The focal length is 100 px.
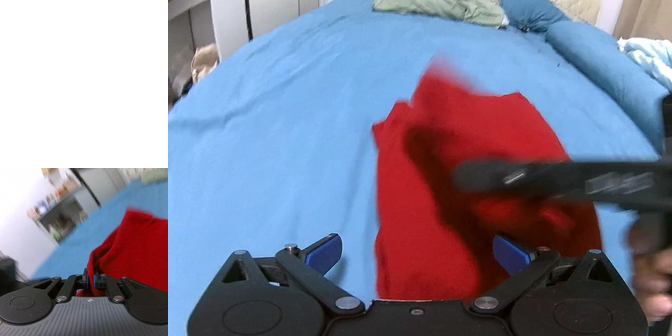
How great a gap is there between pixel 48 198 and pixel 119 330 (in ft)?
4.912

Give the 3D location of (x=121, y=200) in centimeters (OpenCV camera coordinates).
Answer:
(32.1, -45.4, 71.2)

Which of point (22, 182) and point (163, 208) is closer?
point (163, 208)

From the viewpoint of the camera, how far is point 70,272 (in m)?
0.363

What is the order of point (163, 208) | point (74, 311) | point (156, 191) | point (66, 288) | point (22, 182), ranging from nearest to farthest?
point (74, 311)
point (66, 288)
point (163, 208)
point (156, 191)
point (22, 182)

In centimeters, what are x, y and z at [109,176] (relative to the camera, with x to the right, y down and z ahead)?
(36.6, -116.1, 109.8)

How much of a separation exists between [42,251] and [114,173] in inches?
63.23

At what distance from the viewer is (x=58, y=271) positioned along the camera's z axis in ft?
1.385

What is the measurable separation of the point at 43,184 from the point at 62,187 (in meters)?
0.332

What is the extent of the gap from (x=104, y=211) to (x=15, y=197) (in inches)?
50.88

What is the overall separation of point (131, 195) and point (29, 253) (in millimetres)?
1393

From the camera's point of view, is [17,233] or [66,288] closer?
[66,288]

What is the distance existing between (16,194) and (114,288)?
1.605 m

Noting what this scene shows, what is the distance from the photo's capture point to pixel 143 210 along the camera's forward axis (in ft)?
1.274

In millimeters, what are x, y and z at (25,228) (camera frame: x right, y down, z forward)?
(-813, -313, 1113)

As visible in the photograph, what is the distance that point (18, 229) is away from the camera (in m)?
1.076

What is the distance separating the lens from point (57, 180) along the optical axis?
1073mm

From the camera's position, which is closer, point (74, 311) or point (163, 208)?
point (74, 311)

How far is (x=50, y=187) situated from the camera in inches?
45.15

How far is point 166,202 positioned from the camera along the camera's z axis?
304 millimetres

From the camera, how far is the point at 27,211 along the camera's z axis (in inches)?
42.79

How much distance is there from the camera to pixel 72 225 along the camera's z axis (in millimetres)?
1227

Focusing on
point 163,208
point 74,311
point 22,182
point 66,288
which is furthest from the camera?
point 22,182
